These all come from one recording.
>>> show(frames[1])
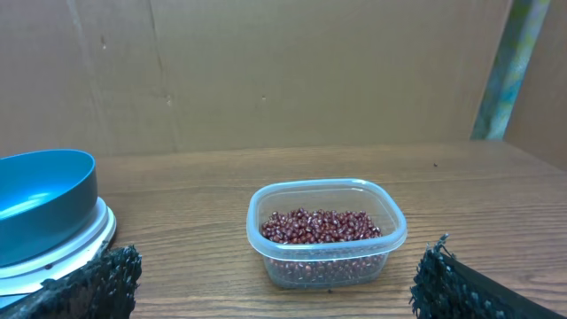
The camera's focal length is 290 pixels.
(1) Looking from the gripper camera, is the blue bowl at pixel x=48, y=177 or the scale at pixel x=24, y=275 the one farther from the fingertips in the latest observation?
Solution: The blue bowl
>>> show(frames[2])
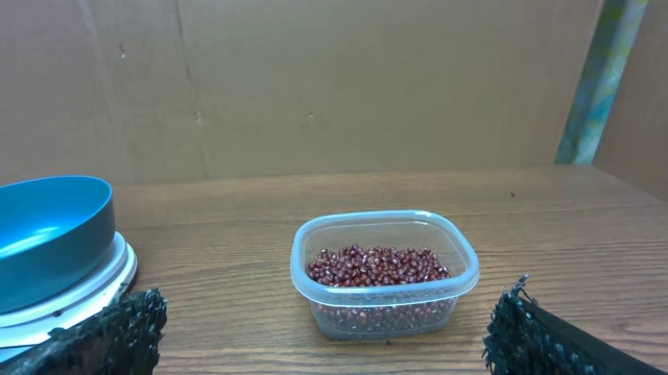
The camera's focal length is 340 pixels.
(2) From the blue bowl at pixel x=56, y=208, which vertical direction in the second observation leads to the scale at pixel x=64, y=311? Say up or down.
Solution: Down
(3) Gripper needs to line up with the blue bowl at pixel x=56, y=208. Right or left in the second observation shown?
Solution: Left
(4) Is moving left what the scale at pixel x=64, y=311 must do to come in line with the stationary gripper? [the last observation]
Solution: No
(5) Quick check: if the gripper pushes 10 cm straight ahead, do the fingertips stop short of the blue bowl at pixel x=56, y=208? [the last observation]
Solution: Yes
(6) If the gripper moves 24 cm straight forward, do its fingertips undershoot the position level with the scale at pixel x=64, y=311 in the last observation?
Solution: No
